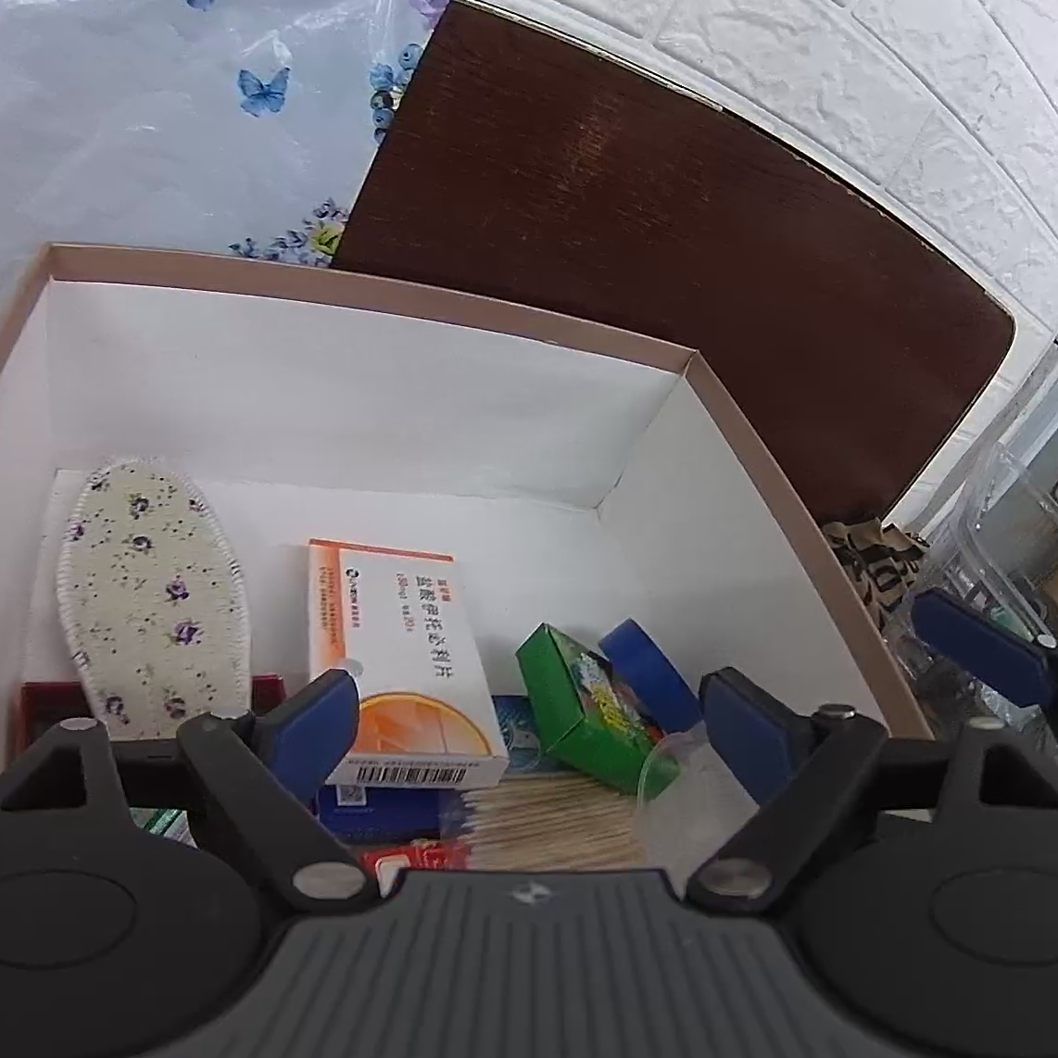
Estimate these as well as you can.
From this photo, how wide is the green packet at pixel (x=588, y=724), in centimeters?
5.9 cm.
For the log: distance between the floral fabric insole at pixel (x=151, y=598) and the box at pixel (x=388, y=619), in centimeters?
9.1 cm.
Tell me which of the box at pixel (x=388, y=619) and the floral fabric insole is more distant from the lens.
The box.
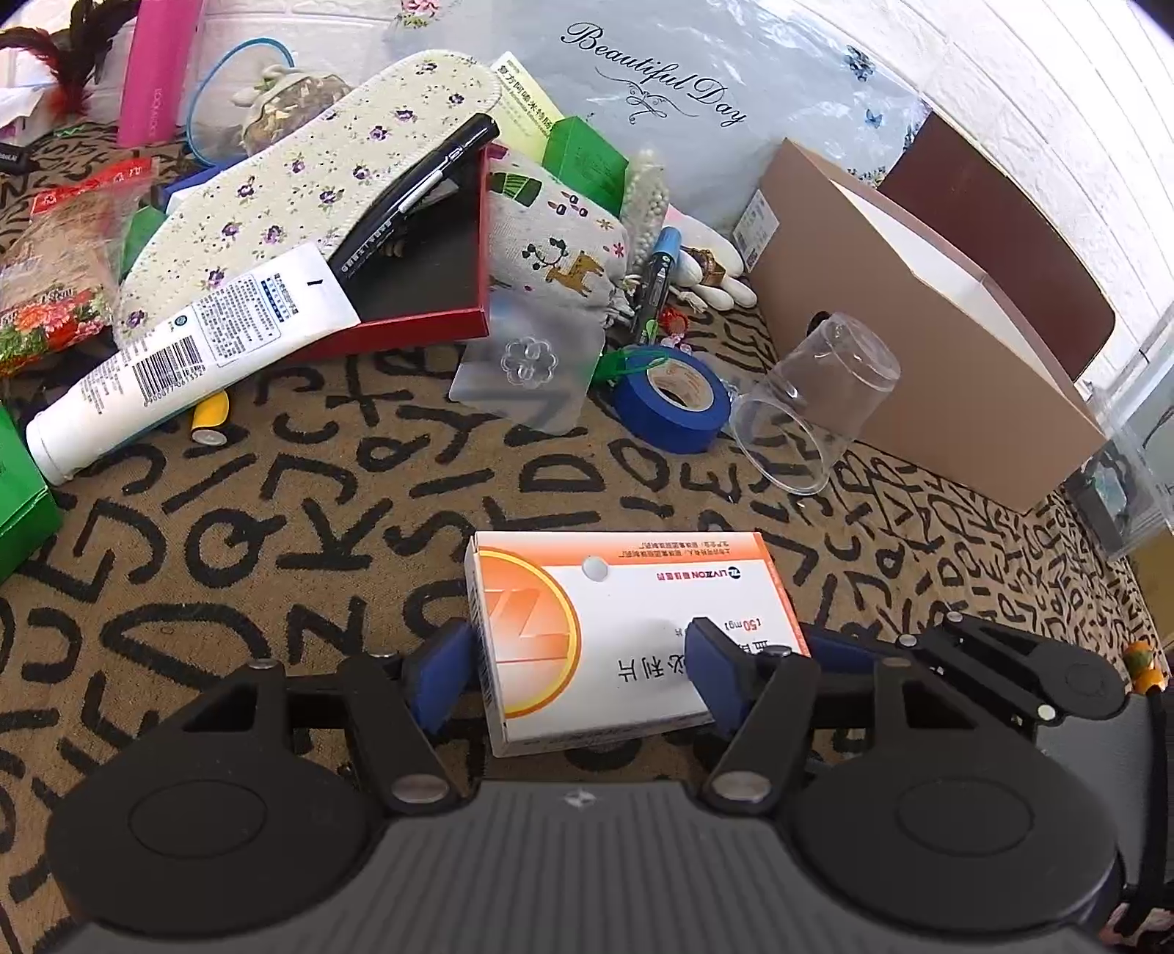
From this photo, how wide is the blue tape roll, in centimeters?
5.2 cm.
For the log: distance between the medicine box at pixel (x=580, y=621) and the flowered insole at pixel (x=303, y=190), in centimeters?
20.3 cm.
Tell me which of the brown cardboard box at pixel (x=984, y=409) and the flowered insole is more distant from the lens.
The brown cardboard box.
